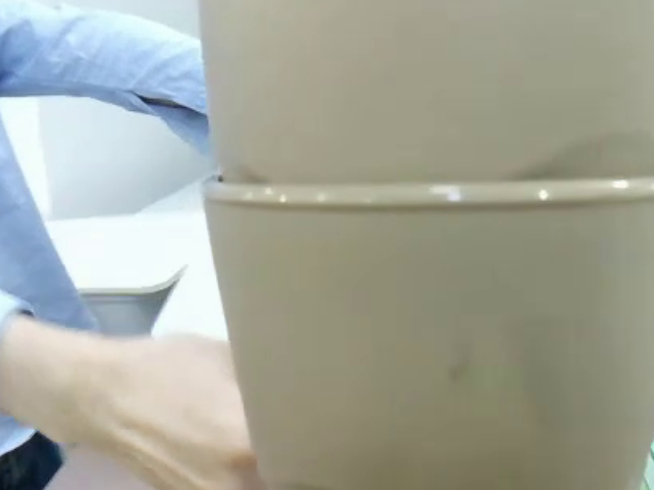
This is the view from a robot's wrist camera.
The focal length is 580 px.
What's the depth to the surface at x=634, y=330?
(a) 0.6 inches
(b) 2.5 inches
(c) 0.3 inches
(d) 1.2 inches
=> b
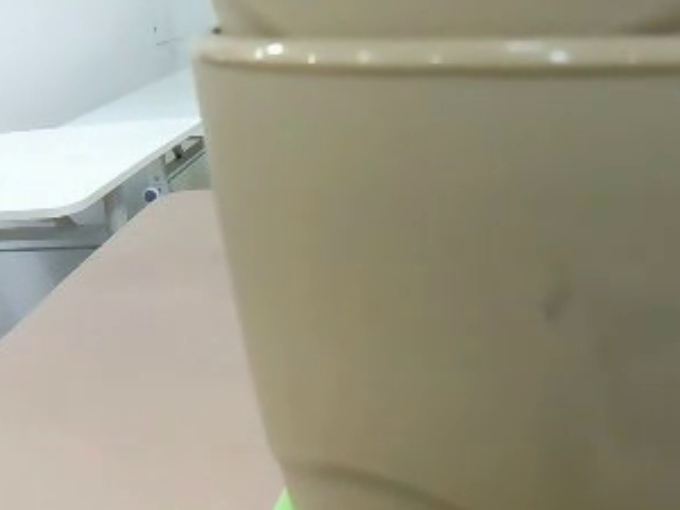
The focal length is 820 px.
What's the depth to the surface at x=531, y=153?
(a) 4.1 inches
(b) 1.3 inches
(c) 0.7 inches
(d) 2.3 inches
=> d
